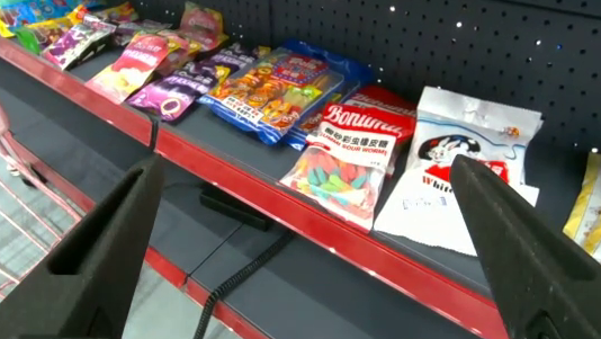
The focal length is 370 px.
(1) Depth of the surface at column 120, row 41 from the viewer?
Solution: 0.753 m.
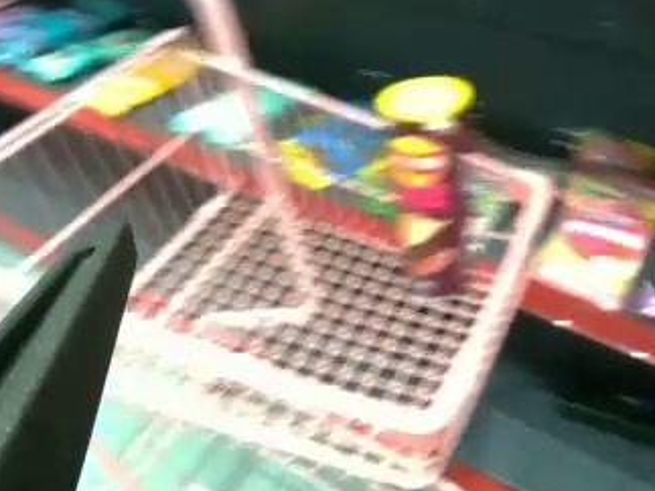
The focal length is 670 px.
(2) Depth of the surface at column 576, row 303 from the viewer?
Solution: 0.784 m.
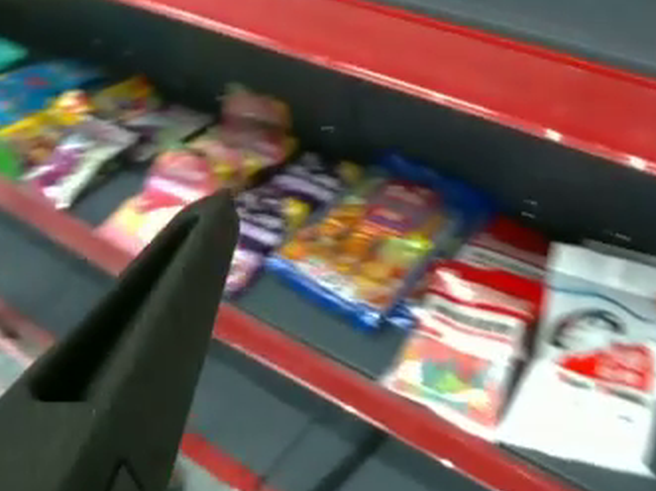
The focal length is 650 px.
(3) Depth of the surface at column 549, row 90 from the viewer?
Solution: 0.299 m.
